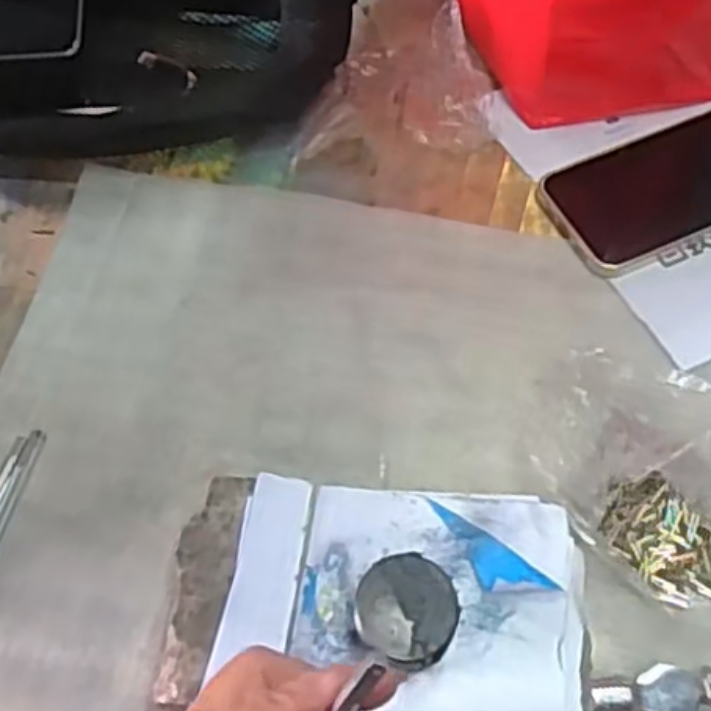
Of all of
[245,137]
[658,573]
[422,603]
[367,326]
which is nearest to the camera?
[422,603]

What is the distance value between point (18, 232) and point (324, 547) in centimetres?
25.8

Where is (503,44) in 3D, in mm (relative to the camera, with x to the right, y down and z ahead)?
(89, -187, 527)

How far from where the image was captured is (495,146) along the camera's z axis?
0.522 meters

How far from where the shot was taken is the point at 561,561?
369 mm

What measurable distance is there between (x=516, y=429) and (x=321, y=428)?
3.65 inches

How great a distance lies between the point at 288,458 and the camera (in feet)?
1.438

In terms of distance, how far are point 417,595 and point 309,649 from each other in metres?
0.047

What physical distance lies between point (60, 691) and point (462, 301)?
258mm

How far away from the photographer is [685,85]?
523 mm

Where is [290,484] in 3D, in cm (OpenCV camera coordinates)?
(-2.7, 5.3, 39.1)

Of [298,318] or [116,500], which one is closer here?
[116,500]

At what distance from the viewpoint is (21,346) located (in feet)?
1.516

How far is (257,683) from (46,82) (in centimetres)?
38.1

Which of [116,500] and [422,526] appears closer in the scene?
[422,526]

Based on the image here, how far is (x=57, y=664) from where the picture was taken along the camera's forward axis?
39.7 centimetres

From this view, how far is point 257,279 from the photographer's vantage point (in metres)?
0.481

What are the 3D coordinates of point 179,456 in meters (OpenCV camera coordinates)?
(-0.083, 0.046, 0.437)

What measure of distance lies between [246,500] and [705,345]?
244 mm

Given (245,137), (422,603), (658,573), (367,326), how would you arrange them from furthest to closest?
(245,137) > (367,326) > (658,573) > (422,603)

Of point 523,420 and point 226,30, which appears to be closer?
point 523,420

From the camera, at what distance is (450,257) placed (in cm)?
49.2

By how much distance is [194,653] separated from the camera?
14.16 inches
